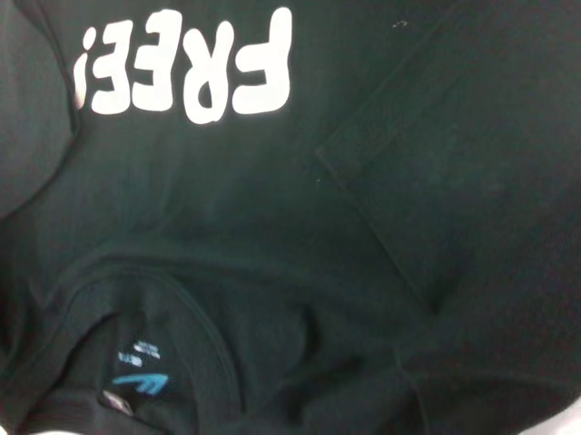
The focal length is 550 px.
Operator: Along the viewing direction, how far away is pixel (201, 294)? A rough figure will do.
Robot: Pixel (201, 294) sits about 27 cm away.
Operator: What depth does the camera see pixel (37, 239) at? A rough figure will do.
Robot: Roughly 36 cm.
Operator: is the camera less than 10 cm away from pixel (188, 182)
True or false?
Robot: False.
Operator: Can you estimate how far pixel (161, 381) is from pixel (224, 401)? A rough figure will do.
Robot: It's about 4 cm.
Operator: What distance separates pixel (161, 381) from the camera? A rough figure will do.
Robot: 28 cm from the camera.
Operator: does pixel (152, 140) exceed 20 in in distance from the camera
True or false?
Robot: False.
